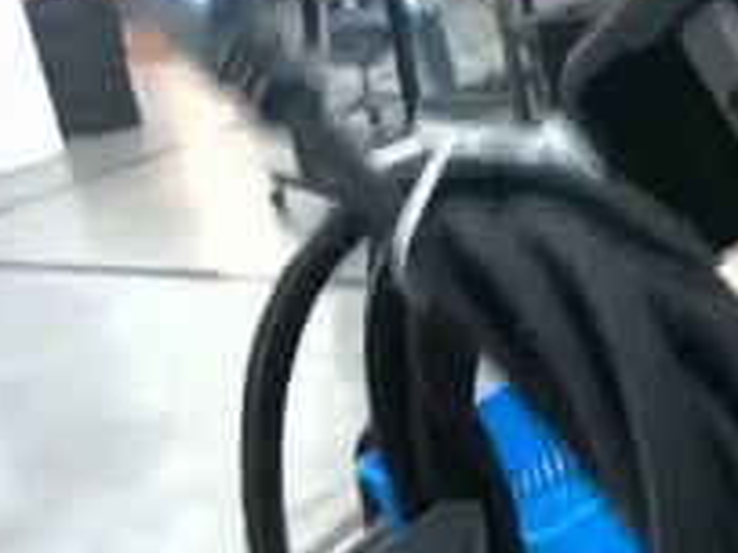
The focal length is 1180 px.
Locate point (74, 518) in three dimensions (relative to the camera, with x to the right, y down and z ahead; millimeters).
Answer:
(-616, 520, 2629)

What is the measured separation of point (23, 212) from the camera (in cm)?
518.7

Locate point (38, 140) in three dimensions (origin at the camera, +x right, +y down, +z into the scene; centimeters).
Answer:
(-134.4, -55.8, 525.2)

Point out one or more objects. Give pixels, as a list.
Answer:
- black coiled cable (656, 522)

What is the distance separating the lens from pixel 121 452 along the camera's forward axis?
2.90 metres

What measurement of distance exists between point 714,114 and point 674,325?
83 mm

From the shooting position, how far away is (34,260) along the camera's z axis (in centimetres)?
461.4

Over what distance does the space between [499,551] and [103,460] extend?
2857 mm

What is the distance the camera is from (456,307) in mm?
107

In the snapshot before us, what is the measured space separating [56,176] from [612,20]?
5623 millimetres

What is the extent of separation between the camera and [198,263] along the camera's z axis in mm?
4212

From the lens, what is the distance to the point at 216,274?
4.09 meters

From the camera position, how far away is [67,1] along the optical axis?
549.8 centimetres

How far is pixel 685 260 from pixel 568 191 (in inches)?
0.48

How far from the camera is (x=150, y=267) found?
4.28m
